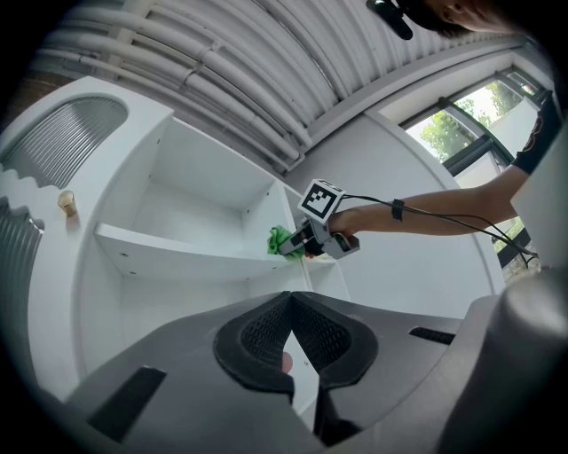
whats closer to the camera pixel (x=358, y=253) or pixel (x=382, y=283)
Format: JSON
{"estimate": "pixel (x=382, y=283)"}
Tell me how far into the scene pixel (x=285, y=302) sits, measured from the camera. Use cm. Format: JSON
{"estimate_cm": 9.4}
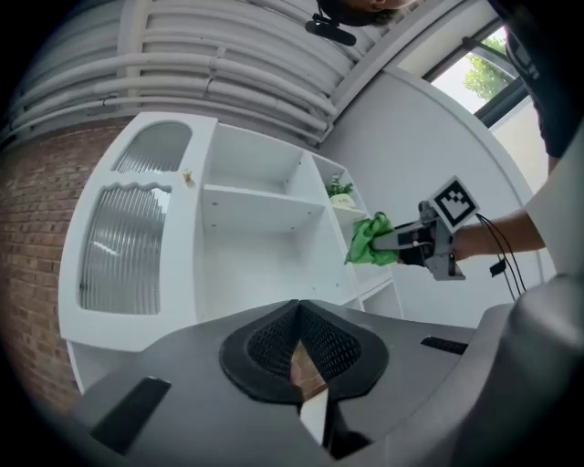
whats closer to the camera pixel (x=372, y=184) or pixel (x=359, y=261)
Format: JSON
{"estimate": "pixel (x=359, y=261)"}
Tell me how far into the scene pixel (x=255, y=210) sits, measured from the camera. Use cm. Format: JSON
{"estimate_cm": 41.3}
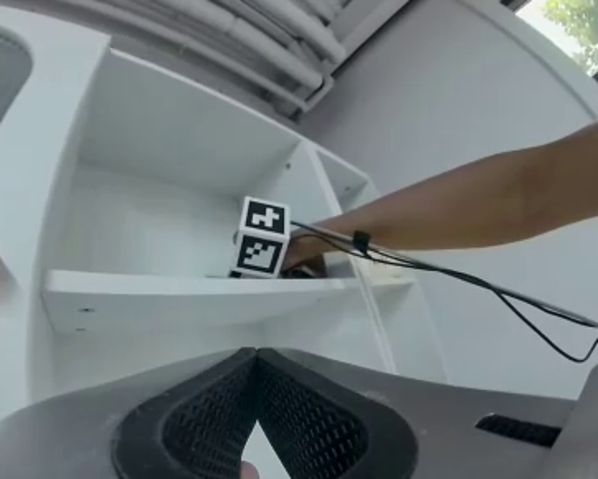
whats closer to the camera pixel (x=86, y=56) or pixel (x=217, y=184)
Format: JSON
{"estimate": "pixel (x=86, y=56)"}
Tell me how far into the scene pixel (x=349, y=121) sits, measured from the camera. Use cm. Format: JSON
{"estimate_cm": 118.9}
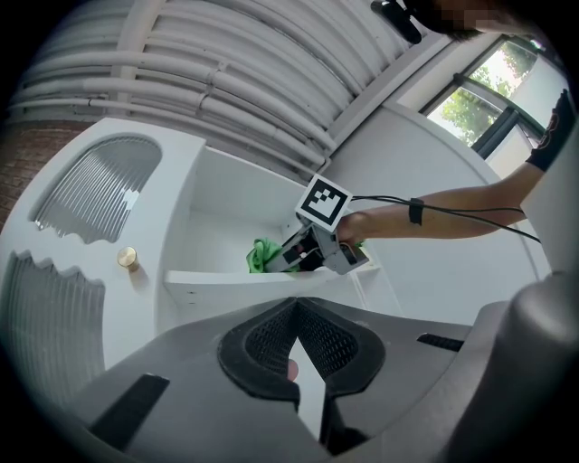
whats closer to the camera pixel (x=268, y=204) or pixel (x=324, y=329)
Format: JSON
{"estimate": "pixel (x=324, y=329)"}
Tell me how far into the scene pixel (x=194, y=137) sits, measured from the camera. Use cm. Format: JSON
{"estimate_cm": 24.9}
